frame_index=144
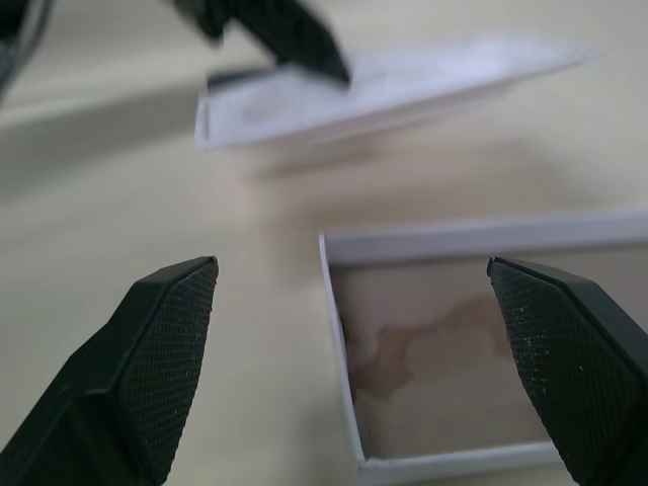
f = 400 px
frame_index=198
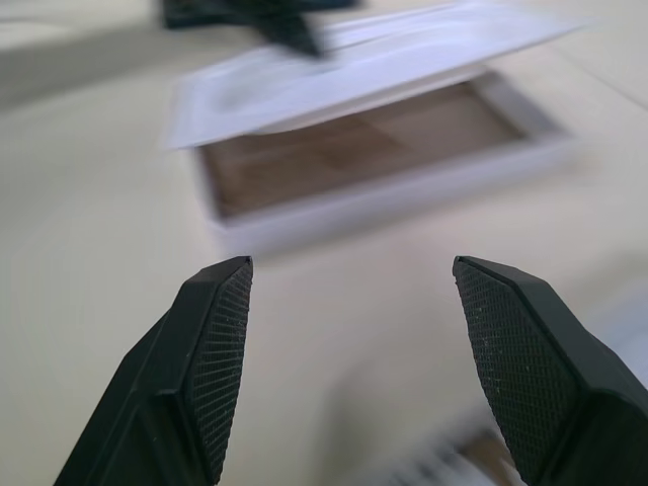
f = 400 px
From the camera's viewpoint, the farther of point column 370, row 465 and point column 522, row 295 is point column 370, row 465.
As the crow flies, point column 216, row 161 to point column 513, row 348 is 170 mm.
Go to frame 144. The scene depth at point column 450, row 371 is 143 mm.
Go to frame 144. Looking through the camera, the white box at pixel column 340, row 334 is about 152 mm away.
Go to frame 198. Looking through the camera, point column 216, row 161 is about 204 mm away.
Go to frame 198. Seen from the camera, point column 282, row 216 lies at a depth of 184 mm.
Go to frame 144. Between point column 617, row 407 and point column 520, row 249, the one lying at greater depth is point column 520, row 249.
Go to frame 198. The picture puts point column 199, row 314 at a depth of 68 mm.
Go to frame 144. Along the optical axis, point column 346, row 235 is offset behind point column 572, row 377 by 109 mm.
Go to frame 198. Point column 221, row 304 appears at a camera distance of 73 mm.
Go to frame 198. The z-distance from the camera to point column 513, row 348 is 72 mm.
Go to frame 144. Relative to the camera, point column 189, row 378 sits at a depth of 78 mm.
